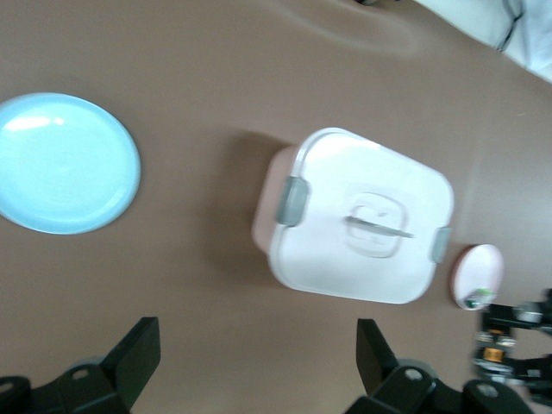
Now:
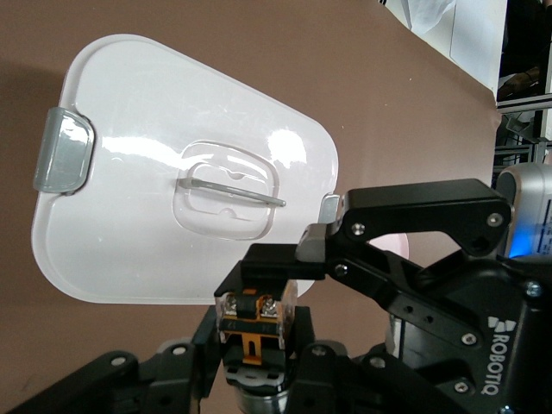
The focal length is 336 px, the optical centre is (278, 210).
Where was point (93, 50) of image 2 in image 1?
[313, 140]
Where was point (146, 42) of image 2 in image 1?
[340, 133]
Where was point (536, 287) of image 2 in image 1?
out of view
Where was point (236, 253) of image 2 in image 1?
[375, 266]
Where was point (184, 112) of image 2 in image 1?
[356, 174]
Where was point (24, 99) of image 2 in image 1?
[245, 152]
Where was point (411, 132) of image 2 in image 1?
[516, 163]
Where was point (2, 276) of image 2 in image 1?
[223, 262]
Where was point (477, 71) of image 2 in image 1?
out of view
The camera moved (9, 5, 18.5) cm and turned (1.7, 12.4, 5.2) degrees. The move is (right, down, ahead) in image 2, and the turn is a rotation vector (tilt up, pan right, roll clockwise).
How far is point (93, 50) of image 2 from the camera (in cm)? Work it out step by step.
Match in image 1: (313, 140)
Lens distortion: small
Corrected for the turn = (313, 140) rotated by (-1.7, -12.4, -5.2) degrees = (234, 151)
Disparity in x = 234 - 93 = 141 px
Pixels from centre = 234 - 278 = -44 px
Depth = (focal length * move right - pixels from centre * move ahead) / disparity = (336 * 9 - (-44) * 18.5) / 141 = (3024 - (-814)) / 141 = 3838 / 141 = 27.2 cm
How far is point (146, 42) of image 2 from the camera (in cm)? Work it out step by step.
Match in image 1: (340, 133)
Lens distortion: small
Corrected for the turn = (340, 133) rotated by (-1.7, -12.4, -5.2) degrees = (260, 143)
Disparity in x = 260 - 146 = 114 px
Pixels from centre = 260 - 278 = -18 px
Depth = (focal length * move right - pixels from centre * move ahead) / disparity = (336 * 9 - (-18) * 18.5) / 114 = (3024 - (-333)) / 114 = 3357 / 114 = 29.4 cm
